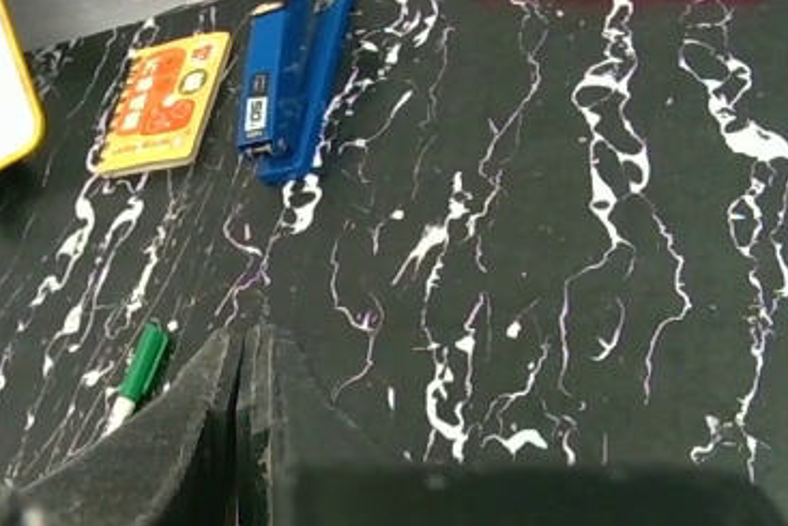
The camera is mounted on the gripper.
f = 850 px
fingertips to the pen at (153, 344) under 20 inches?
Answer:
Yes.
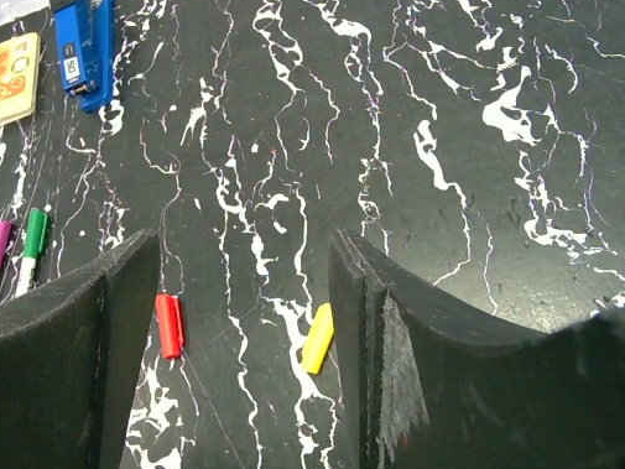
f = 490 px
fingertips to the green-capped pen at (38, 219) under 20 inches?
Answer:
Yes.
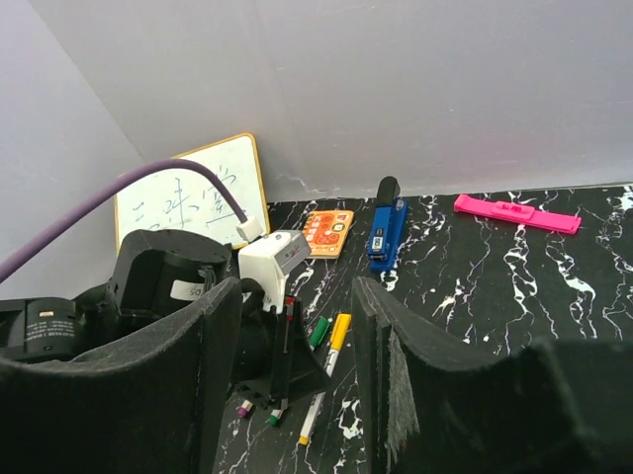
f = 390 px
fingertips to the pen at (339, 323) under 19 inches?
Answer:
Yes.
